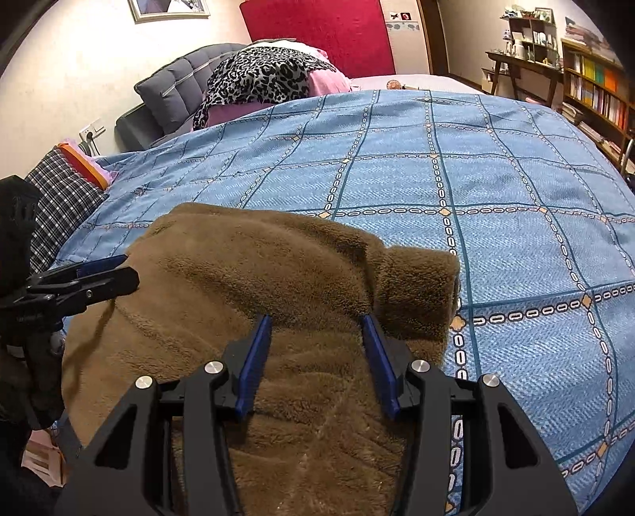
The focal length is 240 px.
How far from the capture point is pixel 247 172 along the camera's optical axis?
40.7 cm

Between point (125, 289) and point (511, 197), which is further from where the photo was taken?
point (511, 197)

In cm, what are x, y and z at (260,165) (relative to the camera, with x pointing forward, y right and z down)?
(42.1, -10.2, -17.6)

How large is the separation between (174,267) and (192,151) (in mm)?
594

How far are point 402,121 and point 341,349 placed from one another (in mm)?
466

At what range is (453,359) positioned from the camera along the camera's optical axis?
127 millimetres

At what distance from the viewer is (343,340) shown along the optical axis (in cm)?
11.8

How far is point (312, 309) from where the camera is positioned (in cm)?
12.9

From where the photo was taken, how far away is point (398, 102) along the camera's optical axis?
1.441 ft

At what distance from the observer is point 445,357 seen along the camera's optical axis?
13.0cm

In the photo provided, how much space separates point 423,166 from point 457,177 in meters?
0.051

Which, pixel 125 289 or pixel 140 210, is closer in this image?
pixel 125 289

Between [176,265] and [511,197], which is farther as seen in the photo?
[511,197]

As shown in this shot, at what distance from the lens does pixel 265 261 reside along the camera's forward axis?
5.59 inches

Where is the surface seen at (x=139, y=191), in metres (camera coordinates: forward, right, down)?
(0.507, -0.464, -0.183)

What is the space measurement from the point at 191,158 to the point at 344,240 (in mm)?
598

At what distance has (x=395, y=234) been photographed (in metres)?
0.226

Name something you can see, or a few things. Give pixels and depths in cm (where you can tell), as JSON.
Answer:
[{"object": "pants", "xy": [238, 278], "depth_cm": 13.9}, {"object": "grey headboard", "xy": [174, 91], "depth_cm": 105.4}, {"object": "plaid pillow", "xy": [59, 198]}]
